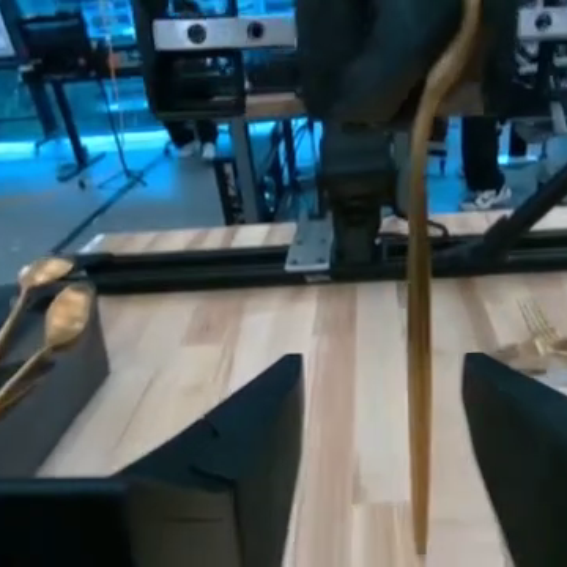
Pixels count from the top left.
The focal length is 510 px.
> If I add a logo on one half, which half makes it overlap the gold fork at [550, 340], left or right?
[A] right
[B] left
A
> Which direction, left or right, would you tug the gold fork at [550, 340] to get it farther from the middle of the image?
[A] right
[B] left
A
